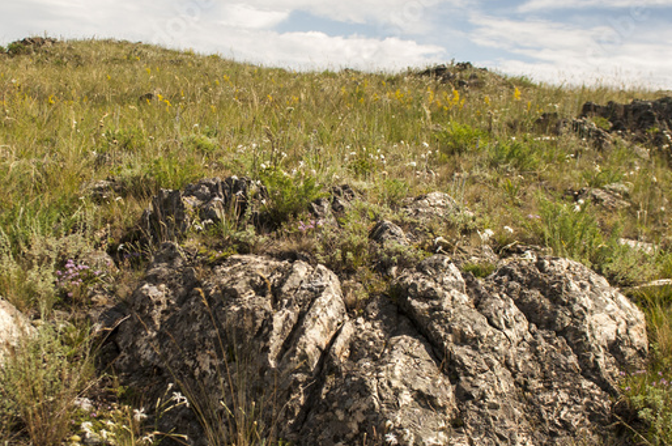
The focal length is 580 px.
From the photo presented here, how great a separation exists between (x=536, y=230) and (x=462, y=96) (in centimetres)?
822

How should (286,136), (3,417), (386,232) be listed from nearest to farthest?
(3,417)
(386,232)
(286,136)

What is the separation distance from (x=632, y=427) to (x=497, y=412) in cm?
74

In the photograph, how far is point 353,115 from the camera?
9192mm

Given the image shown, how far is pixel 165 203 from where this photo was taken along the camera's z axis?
4.95 metres

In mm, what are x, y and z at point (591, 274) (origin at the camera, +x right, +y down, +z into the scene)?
(1756, 365, 4195)

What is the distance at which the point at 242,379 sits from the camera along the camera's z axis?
326cm

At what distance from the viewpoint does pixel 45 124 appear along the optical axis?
7242mm

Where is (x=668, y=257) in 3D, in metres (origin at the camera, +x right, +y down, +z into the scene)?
(2.64, 0.29, 4.90)

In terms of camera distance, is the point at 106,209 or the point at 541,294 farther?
the point at 106,209

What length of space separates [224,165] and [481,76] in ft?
37.0

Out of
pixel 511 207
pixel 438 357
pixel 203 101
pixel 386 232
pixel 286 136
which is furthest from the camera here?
pixel 203 101

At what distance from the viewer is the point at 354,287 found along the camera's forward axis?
397 cm

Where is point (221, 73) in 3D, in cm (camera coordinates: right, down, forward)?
(-293, -373, 1460)

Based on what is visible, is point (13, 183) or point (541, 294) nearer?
point (541, 294)

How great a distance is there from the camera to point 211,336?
11.6ft

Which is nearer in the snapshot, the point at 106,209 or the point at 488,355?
the point at 488,355

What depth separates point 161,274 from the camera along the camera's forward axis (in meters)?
4.03

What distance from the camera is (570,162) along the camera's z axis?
7874 mm

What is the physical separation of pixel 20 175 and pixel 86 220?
110 centimetres

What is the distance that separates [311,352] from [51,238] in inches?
91.1

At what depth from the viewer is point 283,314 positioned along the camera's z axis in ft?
11.7

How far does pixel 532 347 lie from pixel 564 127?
6.46m
